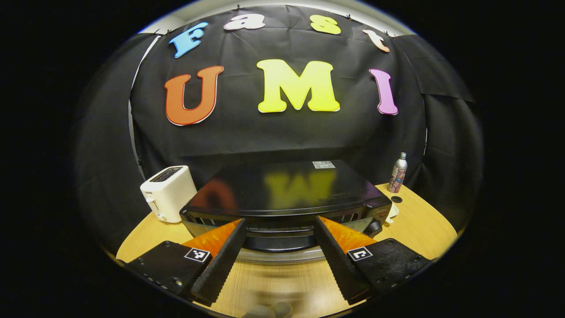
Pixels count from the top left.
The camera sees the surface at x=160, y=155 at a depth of 0.48 meters.
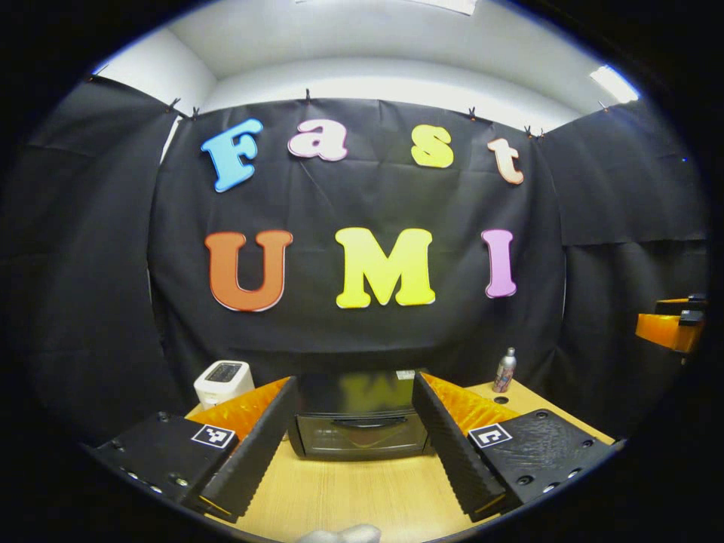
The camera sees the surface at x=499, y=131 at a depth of 0.86 meters.
